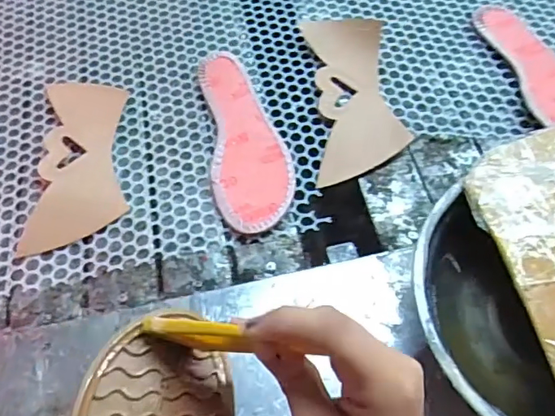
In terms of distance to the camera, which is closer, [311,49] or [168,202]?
[168,202]

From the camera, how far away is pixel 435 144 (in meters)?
0.532

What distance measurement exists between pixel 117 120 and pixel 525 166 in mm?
405

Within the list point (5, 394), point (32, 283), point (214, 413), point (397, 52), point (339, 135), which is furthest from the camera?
point (397, 52)

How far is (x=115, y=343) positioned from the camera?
28.7cm

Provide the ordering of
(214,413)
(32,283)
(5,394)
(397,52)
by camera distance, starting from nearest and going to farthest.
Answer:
1. (214,413)
2. (5,394)
3. (32,283)
4. (397,52)

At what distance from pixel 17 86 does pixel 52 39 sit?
0.082 m

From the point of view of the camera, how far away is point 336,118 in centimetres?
53.6

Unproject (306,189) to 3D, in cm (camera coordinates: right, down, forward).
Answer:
(2.9, -1.8, 50.6)

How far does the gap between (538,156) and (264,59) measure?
1.074 feet

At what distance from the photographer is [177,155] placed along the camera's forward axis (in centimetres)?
53.0

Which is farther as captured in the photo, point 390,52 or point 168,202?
point 390,52

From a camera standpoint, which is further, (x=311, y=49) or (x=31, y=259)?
(x=311, y=49)

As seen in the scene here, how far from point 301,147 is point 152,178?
154 millimetres

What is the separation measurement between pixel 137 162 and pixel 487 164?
1.100ft

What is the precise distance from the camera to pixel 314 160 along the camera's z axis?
51.9 centimetres

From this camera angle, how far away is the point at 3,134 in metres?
0.552

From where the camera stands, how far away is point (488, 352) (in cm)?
36.9

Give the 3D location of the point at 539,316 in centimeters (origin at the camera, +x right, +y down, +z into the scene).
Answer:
(16.6, 6.9, 32.5)

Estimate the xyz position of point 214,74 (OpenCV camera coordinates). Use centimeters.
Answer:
(-7.1, -15.0, 57.6)

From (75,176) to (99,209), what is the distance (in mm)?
47

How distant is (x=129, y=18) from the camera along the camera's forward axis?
0.643m

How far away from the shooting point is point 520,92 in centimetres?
54.1
